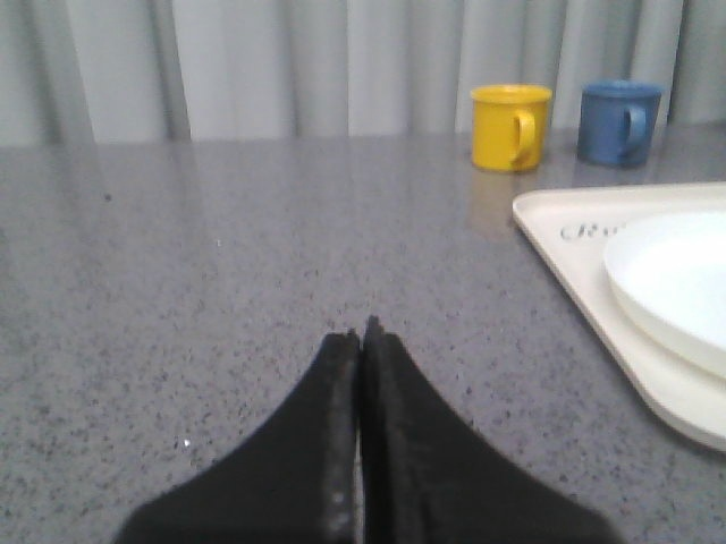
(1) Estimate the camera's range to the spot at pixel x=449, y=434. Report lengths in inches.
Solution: about 3.1 in
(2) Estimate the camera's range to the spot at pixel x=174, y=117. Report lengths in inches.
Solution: about 28.0 in
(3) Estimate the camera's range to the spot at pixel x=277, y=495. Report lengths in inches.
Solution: about 2.4 in
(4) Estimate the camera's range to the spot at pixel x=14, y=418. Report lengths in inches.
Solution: about 9.4 in
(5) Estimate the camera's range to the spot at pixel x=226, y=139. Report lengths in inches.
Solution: about 27.8 in
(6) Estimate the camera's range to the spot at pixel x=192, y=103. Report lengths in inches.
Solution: about 27.0 in
